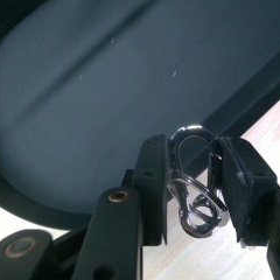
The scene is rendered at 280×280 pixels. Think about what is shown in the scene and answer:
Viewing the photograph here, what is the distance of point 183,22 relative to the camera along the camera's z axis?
0.18 metres

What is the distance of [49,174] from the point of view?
0.585 ft

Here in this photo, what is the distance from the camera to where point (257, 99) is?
0.607 ft

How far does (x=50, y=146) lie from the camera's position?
17.7 cm

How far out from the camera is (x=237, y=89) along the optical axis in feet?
0.60

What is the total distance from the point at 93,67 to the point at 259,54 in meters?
0.12

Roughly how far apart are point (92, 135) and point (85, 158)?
0.02 meters

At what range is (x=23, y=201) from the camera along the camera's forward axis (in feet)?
0.56

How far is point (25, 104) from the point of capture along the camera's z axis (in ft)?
0.57

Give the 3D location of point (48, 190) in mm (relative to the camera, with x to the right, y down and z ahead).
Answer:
(-61, 34, 179)

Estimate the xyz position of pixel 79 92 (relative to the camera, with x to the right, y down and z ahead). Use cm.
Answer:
(-4.0, -3.2, 17.7)

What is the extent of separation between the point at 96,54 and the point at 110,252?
0.15 m

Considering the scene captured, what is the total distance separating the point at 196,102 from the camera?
0.598 feet

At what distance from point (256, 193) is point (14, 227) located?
16.4 centimetres

